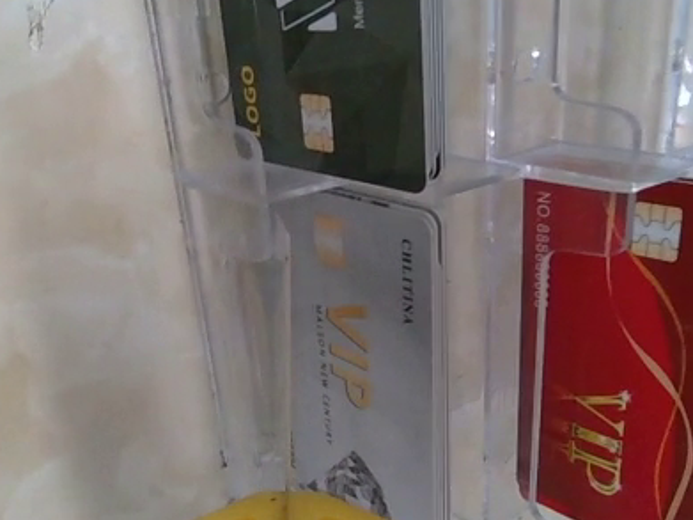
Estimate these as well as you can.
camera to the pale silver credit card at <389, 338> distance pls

143 mm

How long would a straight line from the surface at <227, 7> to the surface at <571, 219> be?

82 mm

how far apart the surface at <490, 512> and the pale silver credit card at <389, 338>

150 mm

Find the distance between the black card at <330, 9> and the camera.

124 mm

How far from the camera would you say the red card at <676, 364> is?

142 mm

